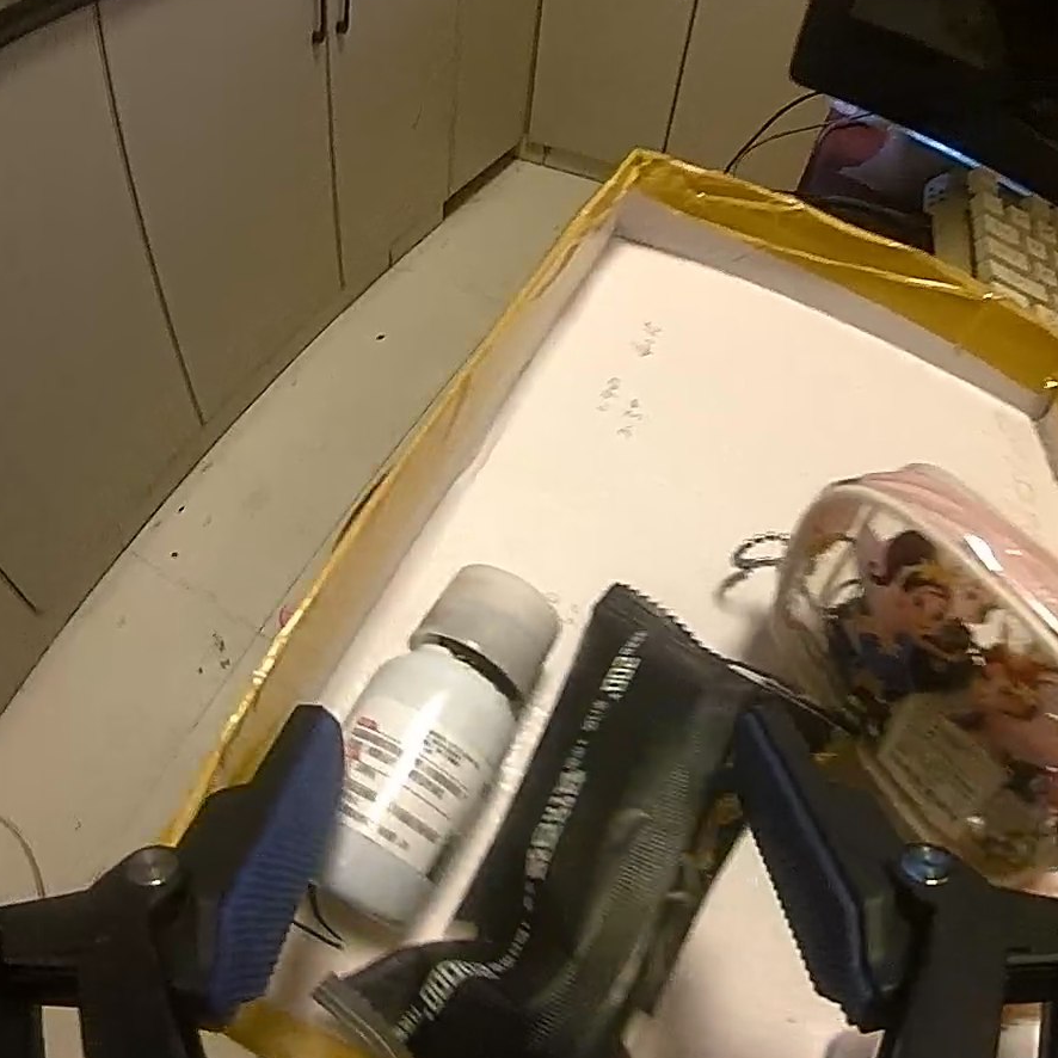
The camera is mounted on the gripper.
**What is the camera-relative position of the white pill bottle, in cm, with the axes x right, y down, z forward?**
[-2.3, 4.1, 13.7]

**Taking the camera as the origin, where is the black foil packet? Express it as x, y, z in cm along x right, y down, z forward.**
[1.6, 5.5, 13.1]

